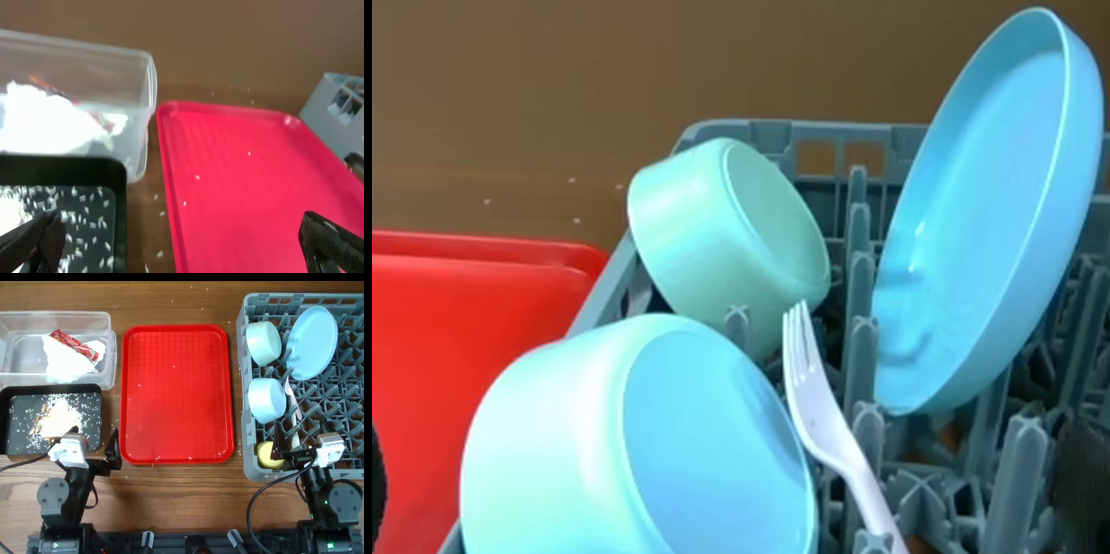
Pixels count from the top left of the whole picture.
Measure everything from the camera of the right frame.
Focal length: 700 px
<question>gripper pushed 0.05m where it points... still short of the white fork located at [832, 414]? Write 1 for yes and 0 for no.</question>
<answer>1</answer>
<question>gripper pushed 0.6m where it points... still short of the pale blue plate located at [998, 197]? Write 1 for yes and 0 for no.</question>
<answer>0</answer>
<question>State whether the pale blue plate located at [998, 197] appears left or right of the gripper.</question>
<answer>Right</answer>
